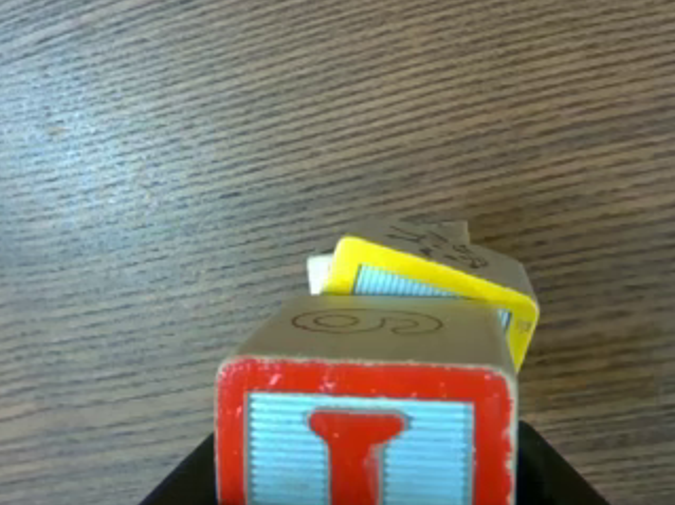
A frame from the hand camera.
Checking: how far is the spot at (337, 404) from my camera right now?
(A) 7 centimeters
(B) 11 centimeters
A
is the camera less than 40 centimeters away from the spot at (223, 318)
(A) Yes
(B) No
A
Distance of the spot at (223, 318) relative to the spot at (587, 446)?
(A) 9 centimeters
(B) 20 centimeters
A
